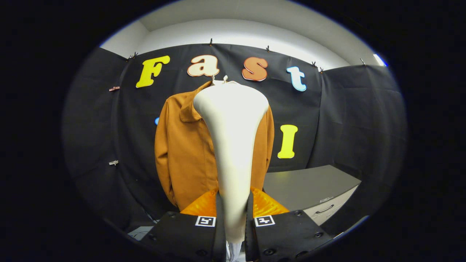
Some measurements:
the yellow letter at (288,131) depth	899 mm
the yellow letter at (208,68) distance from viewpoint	710 mm
